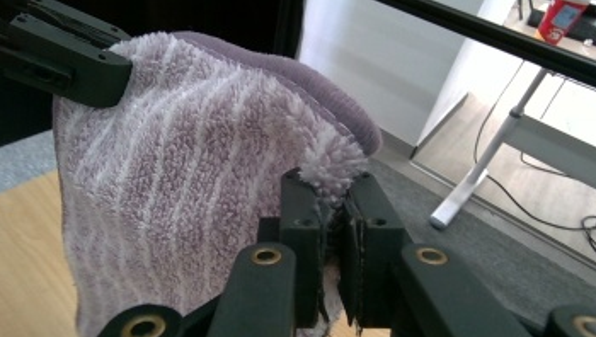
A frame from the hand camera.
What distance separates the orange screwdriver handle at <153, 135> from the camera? not in frame
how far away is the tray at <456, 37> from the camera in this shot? not found
Locate the towel and estimate the distance from the camera (mm). <177, 218>, 133 mm
Estimate the distance from the camera to the spot at <298, 179>. about 100 mm
